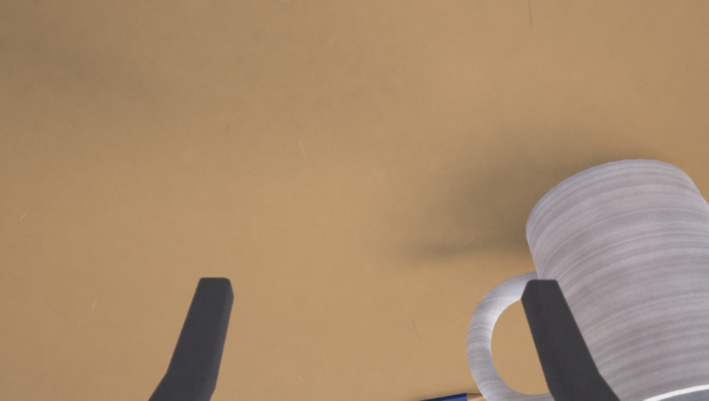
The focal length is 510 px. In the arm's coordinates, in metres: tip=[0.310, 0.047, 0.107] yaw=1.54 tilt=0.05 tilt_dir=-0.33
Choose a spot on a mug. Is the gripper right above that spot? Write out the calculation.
Mug: at (618, 281)
Going straight down, the gripper lands at: (374, 140)
Gap right in the image ≈ 0.081 m
Gap up in the image ≈ -0.017 m
Image right, in the arm's axes = (cos(yaw), sin(yaw)) = (cos(1.54), sin(1.54)) = (0.031, 1.000)
Image up, in the arm's axes = (-sin(yaw), cos(yaw)) = (-1.000, 0.031)
Move = gap right · image right + gap up · image up = 0.081 · (0.031, 1.000) + (-0.017) · (-1.000, 0.031) = (0.020, 0.080) m
New position = tip + move = (0.310, 0.047) + (0.020, 0.080) = (0.330, 0.127) m
Length of the move = √(0.020² + 0.080²) = 0.082 m
Lined up (within 0.02 m)? 0.082 ≥ 0.02, so no
